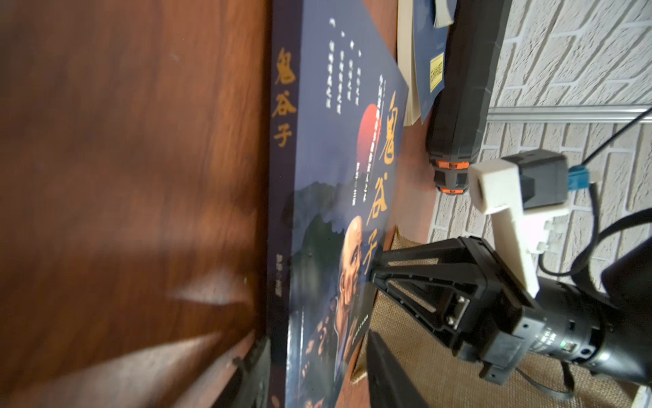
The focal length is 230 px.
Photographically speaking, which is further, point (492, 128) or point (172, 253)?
point (492, 128)

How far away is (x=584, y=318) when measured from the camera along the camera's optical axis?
0.582 ft

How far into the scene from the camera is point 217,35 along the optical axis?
0.204ft

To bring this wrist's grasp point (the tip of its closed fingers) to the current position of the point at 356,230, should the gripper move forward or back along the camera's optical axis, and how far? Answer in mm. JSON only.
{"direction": "forward", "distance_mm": 61}

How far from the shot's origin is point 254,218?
0.09m

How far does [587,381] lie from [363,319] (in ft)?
0.70

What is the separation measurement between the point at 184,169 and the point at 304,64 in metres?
0.05

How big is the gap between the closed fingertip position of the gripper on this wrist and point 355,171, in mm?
79

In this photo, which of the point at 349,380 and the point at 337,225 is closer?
the point at 337,225

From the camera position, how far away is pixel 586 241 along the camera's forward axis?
2.048ft

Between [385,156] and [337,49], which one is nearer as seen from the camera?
[337,49]

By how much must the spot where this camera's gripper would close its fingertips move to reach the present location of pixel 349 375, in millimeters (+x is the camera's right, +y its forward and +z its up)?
(30, 154, -121)

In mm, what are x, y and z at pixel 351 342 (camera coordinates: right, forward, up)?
(28, 211, -116)

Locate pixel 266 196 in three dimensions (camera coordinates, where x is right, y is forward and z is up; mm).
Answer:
(-22, 91, 4)

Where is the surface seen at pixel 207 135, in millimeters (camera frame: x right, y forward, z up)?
(-33, 66, 20)

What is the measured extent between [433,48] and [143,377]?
0.35 meters

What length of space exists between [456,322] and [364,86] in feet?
0.62

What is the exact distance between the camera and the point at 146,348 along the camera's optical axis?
0.211ft

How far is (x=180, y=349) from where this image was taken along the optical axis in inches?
2.90

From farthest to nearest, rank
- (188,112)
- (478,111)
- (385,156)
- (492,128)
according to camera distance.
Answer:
(492,128)
(478,111)
(385,156)
(188,112)

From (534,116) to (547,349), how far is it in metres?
0.74

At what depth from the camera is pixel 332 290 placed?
0.454ft

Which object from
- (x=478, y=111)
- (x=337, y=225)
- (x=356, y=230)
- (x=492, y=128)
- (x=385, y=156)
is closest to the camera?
(x=337, y=225)

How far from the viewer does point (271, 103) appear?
82 mm

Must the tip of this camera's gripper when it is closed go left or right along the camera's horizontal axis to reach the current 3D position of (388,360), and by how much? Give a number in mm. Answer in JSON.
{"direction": "right", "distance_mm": 22}

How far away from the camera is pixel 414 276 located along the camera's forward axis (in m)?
0.21

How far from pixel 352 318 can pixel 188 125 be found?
0.613 feet
